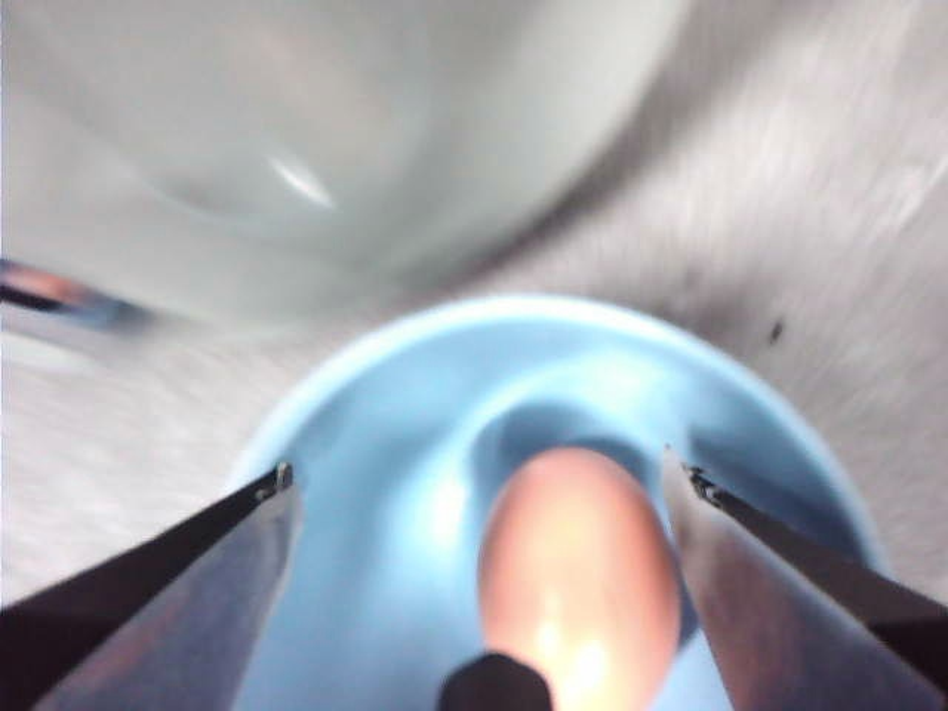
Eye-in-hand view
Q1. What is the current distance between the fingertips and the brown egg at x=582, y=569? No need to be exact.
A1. 1 inch

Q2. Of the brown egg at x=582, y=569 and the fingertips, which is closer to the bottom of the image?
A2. the brown egg at x=582, y=569

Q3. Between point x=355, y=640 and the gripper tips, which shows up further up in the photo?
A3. the gripper tips

